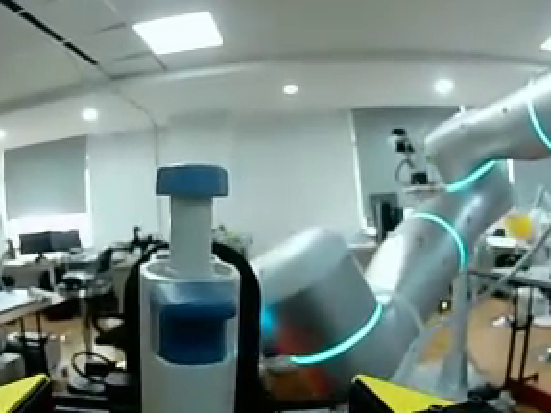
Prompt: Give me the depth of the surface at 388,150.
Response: About 5.26 m

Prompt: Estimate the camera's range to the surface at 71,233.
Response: About 5.16 m

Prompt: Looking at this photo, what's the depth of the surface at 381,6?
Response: About 2.74 m

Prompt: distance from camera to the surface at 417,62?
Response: About 3.63 m

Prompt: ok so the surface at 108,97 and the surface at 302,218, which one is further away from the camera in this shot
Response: The surface at 302,218

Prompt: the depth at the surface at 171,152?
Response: About 5.20 m

